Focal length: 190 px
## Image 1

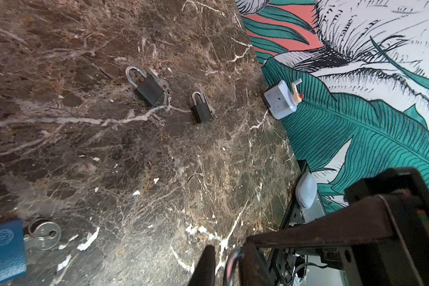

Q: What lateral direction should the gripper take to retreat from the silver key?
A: right
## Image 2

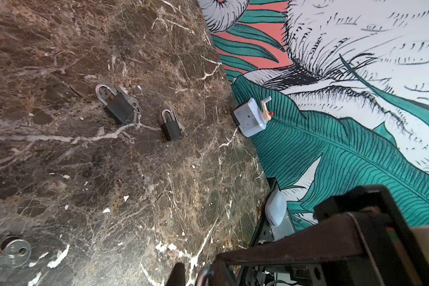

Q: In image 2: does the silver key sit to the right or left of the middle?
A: left
